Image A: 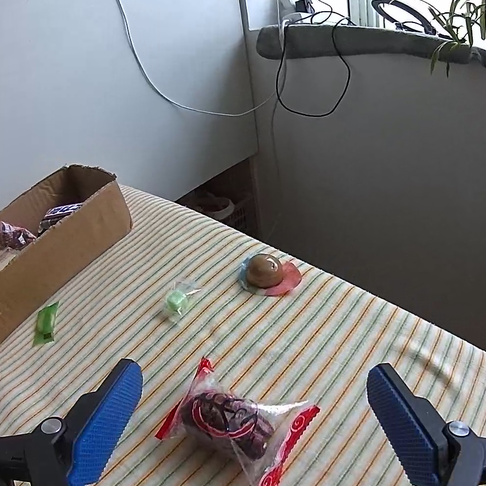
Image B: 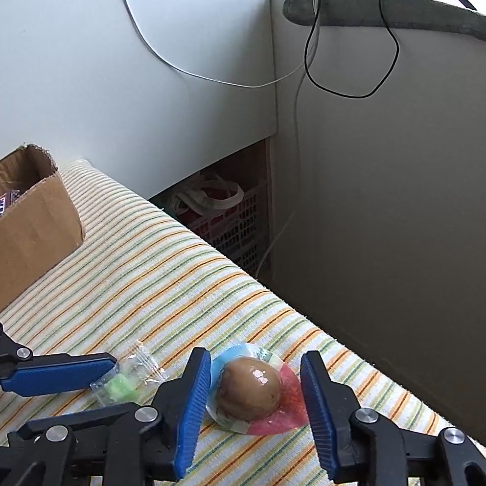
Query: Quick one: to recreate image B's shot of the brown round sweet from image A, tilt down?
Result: no
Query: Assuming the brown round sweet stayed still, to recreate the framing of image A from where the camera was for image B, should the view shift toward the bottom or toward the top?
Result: toward the bottom
